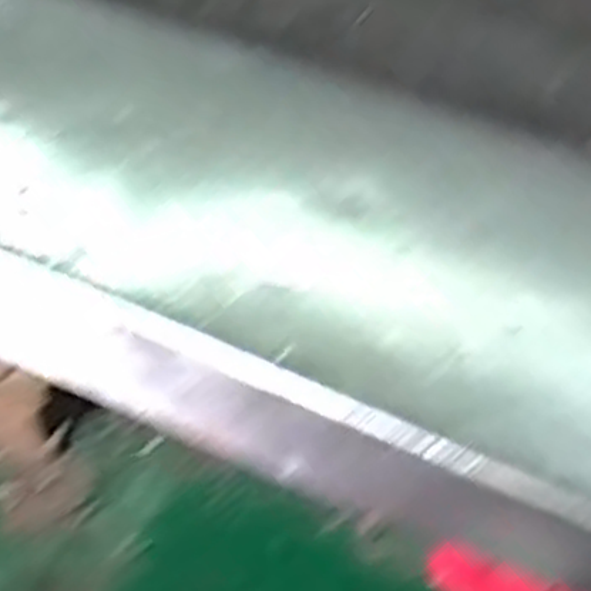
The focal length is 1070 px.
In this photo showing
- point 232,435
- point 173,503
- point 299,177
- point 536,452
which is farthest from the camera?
point 173,503

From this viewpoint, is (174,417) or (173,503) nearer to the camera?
(174,417)

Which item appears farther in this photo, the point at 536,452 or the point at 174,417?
the point at 174,417

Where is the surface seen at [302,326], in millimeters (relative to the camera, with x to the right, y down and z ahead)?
(3, 15, 535)

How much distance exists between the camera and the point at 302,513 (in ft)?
4.163

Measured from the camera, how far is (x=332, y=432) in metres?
0.506

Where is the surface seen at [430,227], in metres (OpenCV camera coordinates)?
(0.072, -0.037, 0.579)

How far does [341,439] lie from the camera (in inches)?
19.91

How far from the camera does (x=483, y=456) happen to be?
1.581ft

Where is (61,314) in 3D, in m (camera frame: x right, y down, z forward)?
(-0.122, 0.010, 0.556)

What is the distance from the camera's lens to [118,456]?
132.4cm

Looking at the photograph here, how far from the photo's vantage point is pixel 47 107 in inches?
25.38

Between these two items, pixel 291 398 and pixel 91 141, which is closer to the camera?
pixel 291 398

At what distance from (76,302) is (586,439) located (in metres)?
0.255

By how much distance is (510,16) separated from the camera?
0.783 m

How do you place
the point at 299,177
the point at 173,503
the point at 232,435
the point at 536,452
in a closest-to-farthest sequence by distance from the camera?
the point at 536,452, the point at 232,435, the point at 299,177, the point at 173,503

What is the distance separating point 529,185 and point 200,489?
78.2cm

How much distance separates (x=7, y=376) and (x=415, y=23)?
2.270 ft

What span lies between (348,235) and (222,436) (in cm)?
12.5

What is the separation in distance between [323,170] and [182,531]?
75.1cm

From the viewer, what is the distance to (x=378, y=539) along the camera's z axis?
4.130 ft

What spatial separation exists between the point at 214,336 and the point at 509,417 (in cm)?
14.3

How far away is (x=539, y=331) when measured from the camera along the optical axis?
0.536 m
